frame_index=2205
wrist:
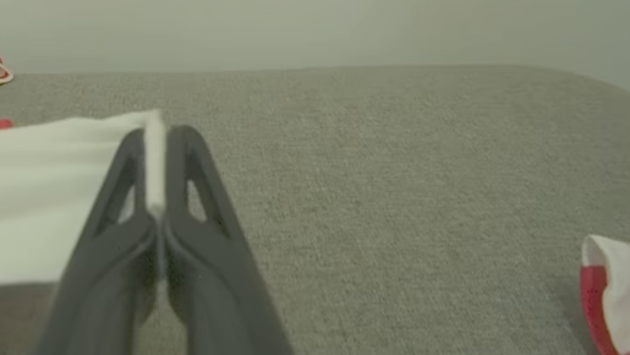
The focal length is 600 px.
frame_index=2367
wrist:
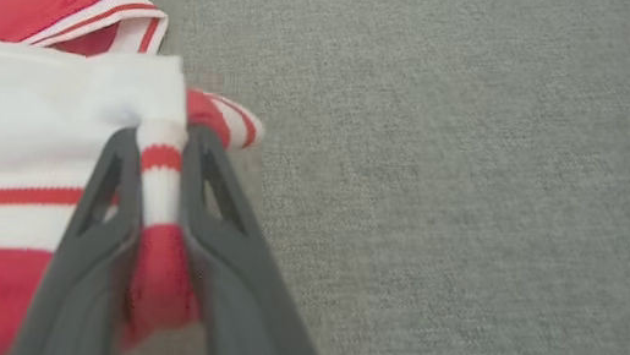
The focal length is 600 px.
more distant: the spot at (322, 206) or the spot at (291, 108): the spot at (291, 108)
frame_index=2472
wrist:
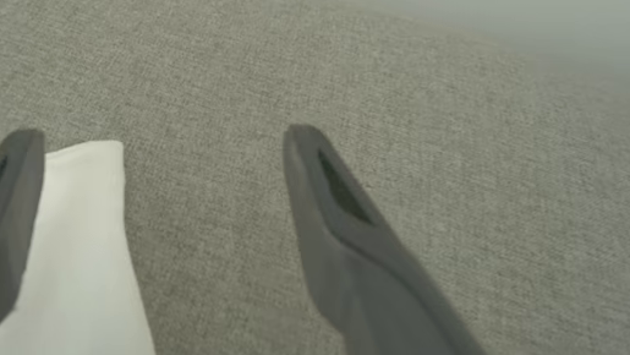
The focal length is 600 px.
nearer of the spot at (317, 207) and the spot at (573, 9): the spot at (317, 207)
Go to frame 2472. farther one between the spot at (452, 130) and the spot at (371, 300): the spot at (452, 130)
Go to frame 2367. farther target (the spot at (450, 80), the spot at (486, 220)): the spot at (450, 80)
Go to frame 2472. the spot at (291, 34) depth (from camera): 19.7 centimetres
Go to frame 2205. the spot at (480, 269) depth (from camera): 22.9 centimetres
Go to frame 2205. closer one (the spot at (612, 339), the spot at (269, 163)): the spot at (612, 339)
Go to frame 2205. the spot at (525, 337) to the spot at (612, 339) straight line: 2.3 centimetres
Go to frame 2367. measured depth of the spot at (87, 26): 23.5 centimetres
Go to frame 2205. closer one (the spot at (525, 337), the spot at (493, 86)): the spot at (525, 337)
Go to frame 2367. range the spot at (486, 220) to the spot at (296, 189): 5.5 centimetres
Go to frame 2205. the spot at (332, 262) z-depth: 21.6 centimetres
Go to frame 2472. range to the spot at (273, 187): 15.9 centimetres
